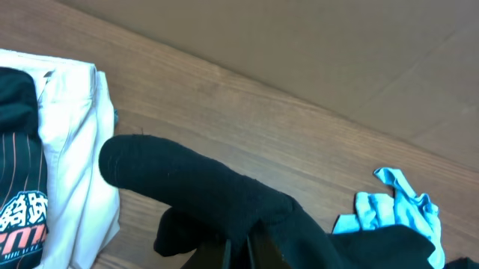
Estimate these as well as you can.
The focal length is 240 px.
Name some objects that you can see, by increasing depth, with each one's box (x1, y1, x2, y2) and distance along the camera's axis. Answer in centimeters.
- white pants: [0, 49, 119, 269]; 28.3 cm
- light blue cloth: [333, 167, 445, 269]; 42.5 cm

